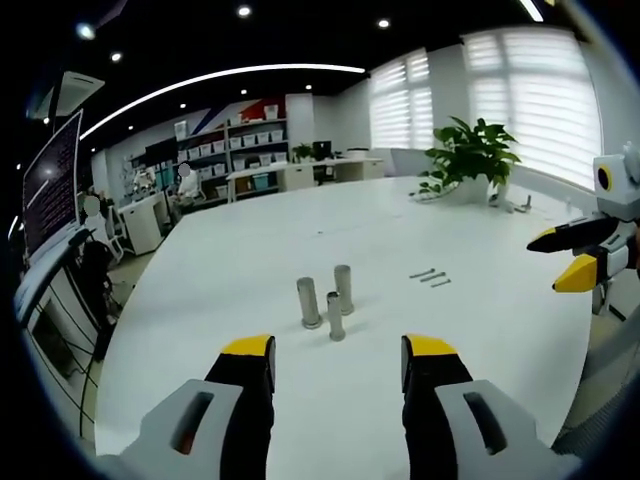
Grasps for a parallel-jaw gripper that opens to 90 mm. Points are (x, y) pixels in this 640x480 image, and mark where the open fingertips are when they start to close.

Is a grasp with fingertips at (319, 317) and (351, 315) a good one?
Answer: Yes

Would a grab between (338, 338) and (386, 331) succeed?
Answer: No

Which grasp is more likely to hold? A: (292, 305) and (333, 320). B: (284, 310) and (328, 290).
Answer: B

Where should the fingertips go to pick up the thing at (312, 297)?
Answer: [[291, 304], [325, 299]]

